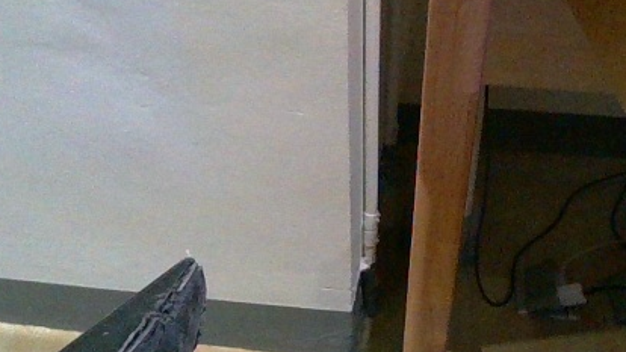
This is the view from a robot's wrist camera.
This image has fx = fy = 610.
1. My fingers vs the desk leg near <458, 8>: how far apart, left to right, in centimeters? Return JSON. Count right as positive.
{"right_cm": 3.4}
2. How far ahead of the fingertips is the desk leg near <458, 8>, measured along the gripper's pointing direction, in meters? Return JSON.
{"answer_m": 0.287}
